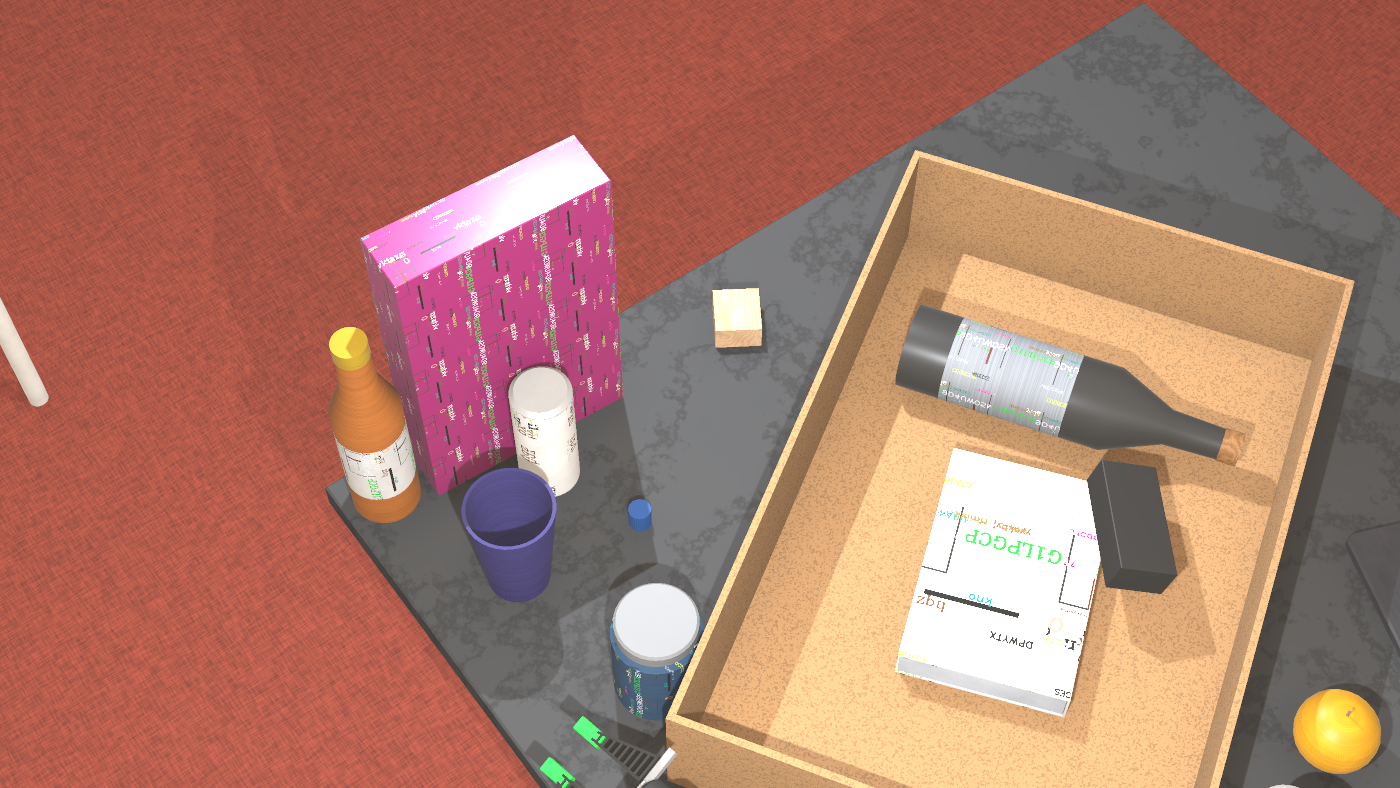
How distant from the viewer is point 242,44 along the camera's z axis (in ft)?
10.824

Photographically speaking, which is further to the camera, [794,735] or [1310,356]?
[1310,356]

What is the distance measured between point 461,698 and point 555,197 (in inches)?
49.60

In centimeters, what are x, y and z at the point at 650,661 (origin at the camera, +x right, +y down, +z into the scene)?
(-3.8, 20.6, 154.2)

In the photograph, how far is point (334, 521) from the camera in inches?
110.29

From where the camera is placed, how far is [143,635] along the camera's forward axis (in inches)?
106.44

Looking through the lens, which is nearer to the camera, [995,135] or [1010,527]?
[1010,527]

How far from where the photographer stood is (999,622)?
164.5 centimetres

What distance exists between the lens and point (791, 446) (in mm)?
1637

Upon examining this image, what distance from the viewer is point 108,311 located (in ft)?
9.844

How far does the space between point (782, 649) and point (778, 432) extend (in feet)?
0.708

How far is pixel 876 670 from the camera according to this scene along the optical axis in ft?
5.429

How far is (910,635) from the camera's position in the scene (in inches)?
64.50

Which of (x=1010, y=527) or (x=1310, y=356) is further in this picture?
(x=1310, y=356)

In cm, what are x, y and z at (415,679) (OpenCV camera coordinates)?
(-38.0, 38.1, 266.8)

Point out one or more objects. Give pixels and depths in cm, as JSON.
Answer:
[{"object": "bottle", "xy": [371, 433], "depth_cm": 161.8}, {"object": "box", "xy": [498, 304], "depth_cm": 158.7}]

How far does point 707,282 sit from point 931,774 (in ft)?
1.721

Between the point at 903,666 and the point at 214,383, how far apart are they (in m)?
1.574
